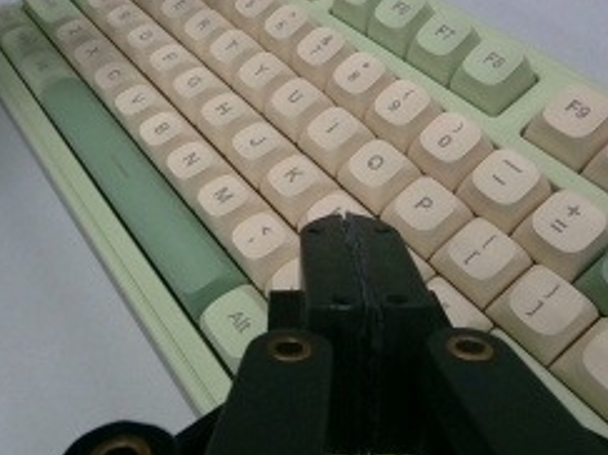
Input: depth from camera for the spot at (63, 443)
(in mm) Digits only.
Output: 153
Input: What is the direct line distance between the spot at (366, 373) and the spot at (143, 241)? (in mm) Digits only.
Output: 99
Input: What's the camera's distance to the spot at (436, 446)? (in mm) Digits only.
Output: 65
